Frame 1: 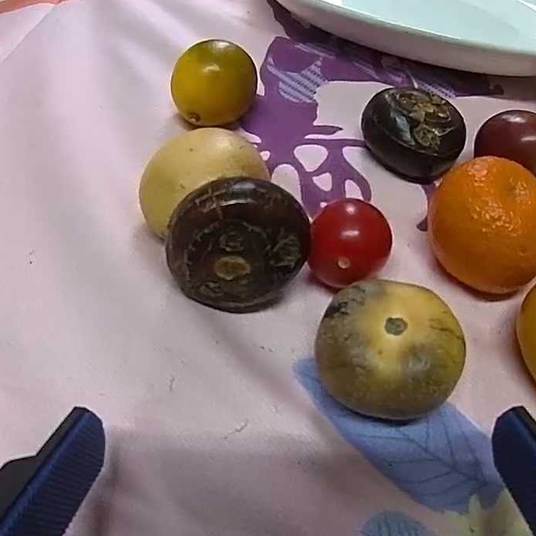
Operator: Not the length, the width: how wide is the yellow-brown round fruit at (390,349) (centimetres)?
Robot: Approximately 4.0 cm.
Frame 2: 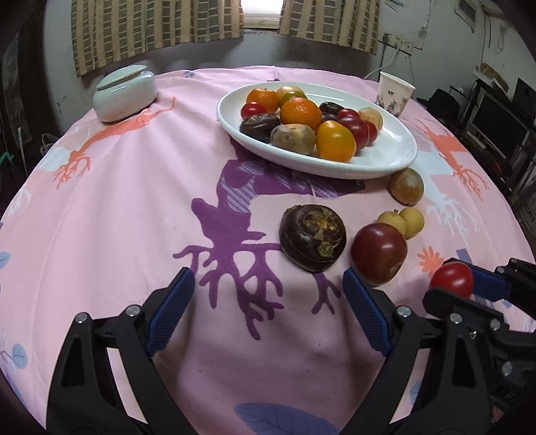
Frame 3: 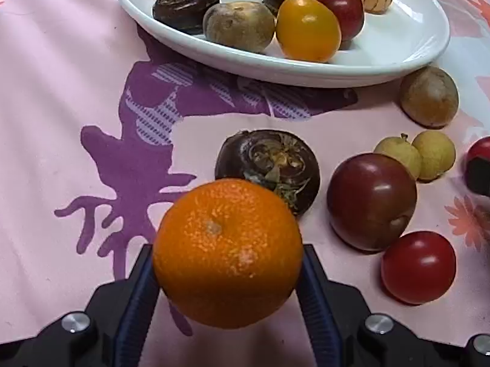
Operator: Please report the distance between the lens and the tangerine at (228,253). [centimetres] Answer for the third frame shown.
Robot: 9.5 cm.
